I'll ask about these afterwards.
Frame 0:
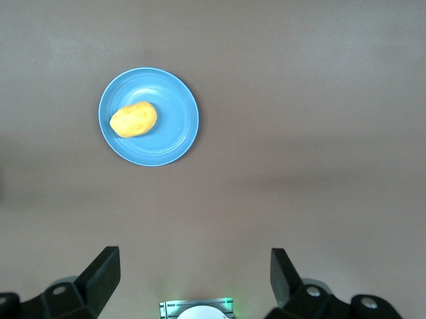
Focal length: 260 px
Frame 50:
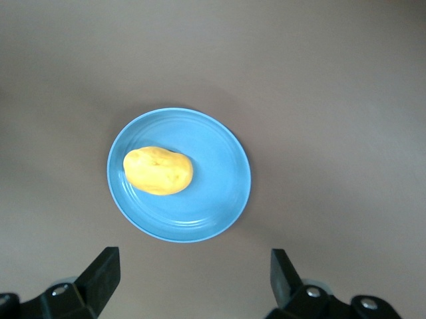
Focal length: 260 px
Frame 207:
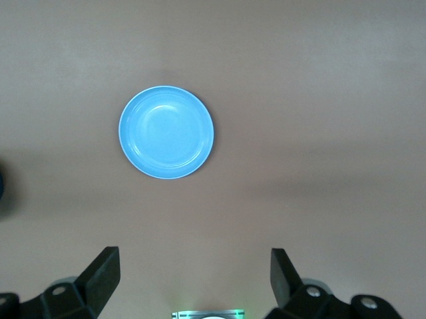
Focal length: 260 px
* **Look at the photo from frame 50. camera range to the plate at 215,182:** 36.5 cm.
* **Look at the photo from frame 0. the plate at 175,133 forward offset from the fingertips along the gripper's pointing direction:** 39.0 cm.
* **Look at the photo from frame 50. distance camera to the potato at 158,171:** 31.9 cm.
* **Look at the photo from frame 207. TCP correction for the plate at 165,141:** Left by 9.1 cm and up by 5.5 cm.
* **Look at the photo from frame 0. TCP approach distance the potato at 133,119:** 33.7 cm.
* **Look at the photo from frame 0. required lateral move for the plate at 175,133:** Left.
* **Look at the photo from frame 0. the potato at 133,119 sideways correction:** Left by 13.9 cm.
